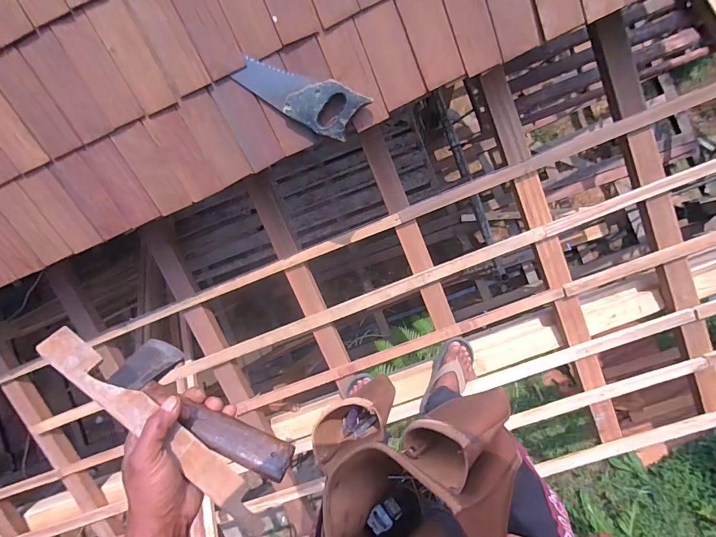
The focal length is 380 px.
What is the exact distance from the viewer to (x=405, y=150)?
6.024ft

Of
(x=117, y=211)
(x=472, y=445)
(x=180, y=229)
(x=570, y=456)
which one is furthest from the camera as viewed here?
(x=180, y=229)

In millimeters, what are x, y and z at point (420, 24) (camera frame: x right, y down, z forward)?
(123, -483, 746)

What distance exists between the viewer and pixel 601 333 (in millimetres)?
1237

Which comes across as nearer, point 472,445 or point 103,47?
point 472,445

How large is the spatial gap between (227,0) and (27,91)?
17.73 inches

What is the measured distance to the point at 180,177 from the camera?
84.1cm

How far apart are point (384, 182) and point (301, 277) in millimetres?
382

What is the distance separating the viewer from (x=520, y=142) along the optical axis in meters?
1.054

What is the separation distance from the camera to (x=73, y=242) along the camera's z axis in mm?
894

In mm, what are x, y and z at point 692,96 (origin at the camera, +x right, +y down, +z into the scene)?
(883, -453, 993)

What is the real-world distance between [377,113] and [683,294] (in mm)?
1056

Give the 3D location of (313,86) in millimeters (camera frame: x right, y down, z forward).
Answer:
(-90, -366, 760)

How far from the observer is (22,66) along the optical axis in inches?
29.37

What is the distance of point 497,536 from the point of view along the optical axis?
0.304 metres

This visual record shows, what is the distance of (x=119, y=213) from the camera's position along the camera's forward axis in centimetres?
87.6

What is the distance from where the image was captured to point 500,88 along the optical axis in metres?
1.009

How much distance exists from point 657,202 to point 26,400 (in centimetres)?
208.5

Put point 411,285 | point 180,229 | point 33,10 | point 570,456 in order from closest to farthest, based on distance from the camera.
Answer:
point 33,10 → point 411,285 → point 570,456 → point 180,229

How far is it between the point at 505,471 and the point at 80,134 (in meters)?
0.977

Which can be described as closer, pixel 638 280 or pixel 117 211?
pixel 117 211

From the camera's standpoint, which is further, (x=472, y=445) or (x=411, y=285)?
(x=411, y=285)

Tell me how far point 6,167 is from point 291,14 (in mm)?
697
